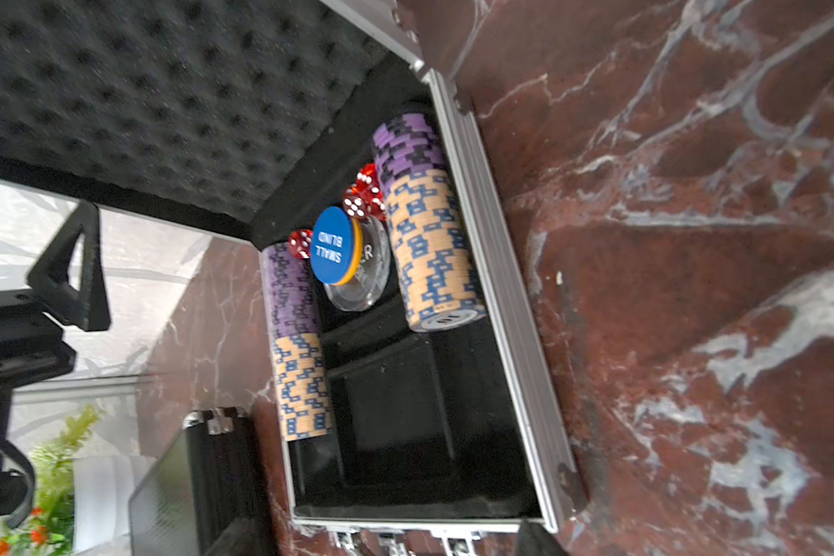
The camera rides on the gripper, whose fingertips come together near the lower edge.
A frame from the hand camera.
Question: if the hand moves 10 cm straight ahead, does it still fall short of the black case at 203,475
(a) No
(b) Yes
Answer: (b)

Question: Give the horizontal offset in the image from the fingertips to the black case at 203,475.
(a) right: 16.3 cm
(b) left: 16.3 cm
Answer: (b)

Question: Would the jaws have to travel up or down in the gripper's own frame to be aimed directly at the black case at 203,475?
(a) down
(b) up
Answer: (a)

